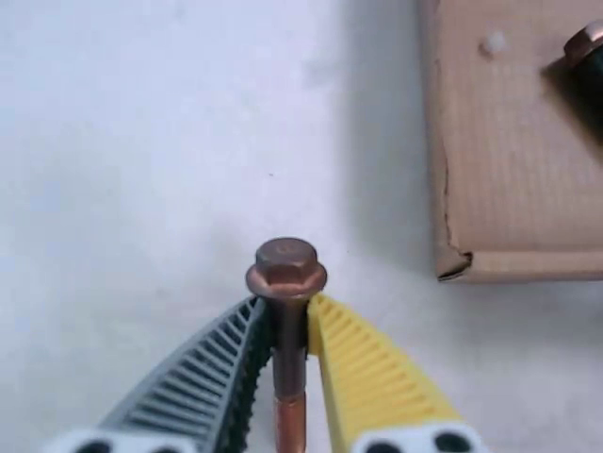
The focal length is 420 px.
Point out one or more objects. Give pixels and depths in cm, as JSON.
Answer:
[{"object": "worktop", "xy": [141, 142], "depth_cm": 20.9}, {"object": "cardboard box", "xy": [509, 170], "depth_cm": 18.5}, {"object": "bolt", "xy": [285, 275], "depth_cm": 12.1}]

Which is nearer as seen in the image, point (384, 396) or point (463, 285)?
point (384, 396)

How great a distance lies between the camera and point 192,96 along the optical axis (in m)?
0.21

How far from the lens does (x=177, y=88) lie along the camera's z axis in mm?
217

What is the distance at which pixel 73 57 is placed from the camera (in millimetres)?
229

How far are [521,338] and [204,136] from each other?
163 millimetres

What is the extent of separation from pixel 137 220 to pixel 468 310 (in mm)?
149

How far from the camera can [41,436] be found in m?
0.17

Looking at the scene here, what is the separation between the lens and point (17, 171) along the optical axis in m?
0.21

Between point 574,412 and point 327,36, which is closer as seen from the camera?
point 574,412

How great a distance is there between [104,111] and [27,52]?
2.45 inches

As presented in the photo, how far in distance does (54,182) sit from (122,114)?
0.152 feet

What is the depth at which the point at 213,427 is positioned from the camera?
0.267 ft

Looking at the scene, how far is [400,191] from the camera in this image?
18.5cm

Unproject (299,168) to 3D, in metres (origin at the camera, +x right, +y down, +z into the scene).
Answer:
(-0.001, -0.027, 0.193)

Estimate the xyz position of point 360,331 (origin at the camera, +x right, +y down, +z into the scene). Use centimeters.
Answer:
(1.5, 2.7, 10.9)

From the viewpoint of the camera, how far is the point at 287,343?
126mm

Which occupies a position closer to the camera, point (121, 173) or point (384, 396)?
point (384, 396)
